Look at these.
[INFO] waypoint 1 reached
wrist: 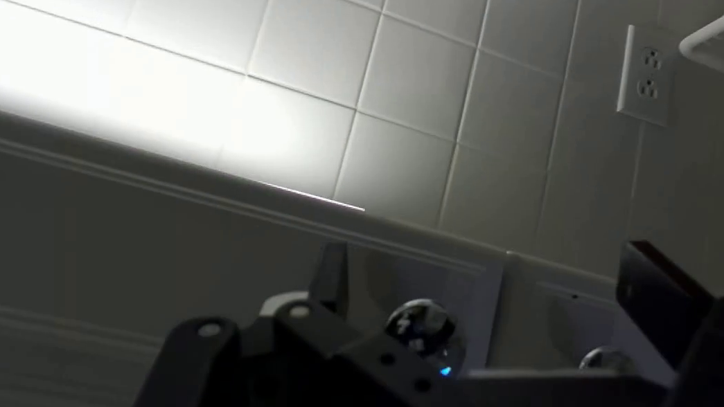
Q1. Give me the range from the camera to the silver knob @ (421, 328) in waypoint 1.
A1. About 6.9 inches

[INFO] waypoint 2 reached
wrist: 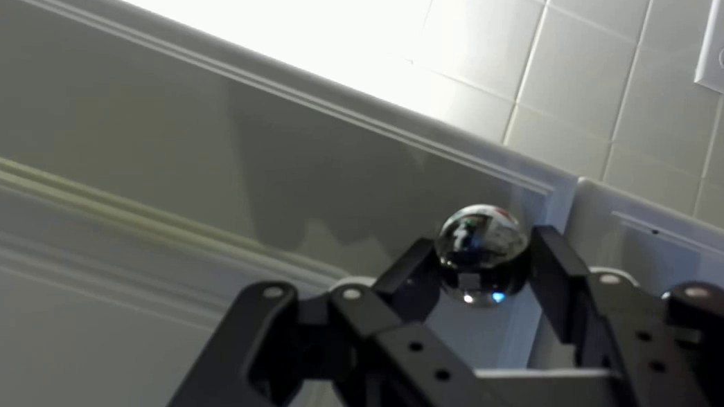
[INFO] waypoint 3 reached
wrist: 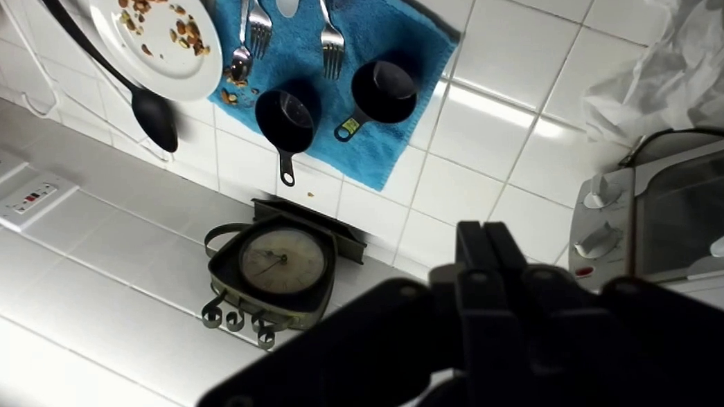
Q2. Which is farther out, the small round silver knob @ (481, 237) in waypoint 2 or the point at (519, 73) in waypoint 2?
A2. The point at (519, 73) in waypoint 2

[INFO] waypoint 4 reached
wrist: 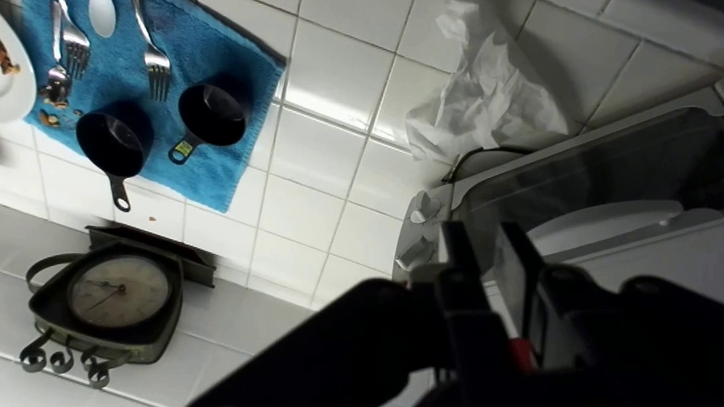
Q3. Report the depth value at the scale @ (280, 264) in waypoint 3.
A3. About 30.3 inches

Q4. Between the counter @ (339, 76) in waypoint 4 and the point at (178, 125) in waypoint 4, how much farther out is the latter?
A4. About 3.4 inches

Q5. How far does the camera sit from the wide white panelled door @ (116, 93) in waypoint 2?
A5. About 6.1 inches

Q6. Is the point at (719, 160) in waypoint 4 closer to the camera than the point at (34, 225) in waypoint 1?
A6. Nope

